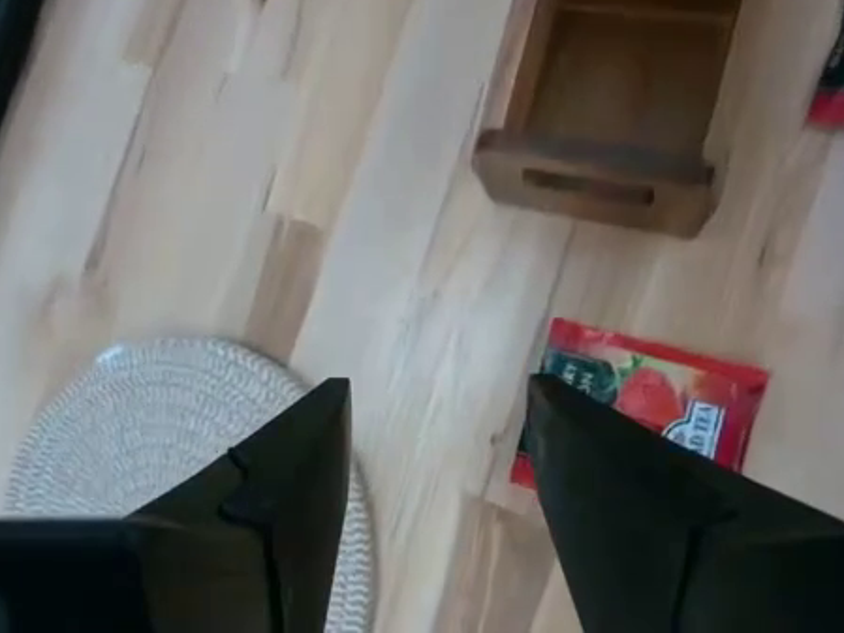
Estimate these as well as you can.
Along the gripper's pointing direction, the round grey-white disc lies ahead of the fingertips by fourteen centimetres.
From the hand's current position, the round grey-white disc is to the left.
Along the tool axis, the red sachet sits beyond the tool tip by ten centimetres.
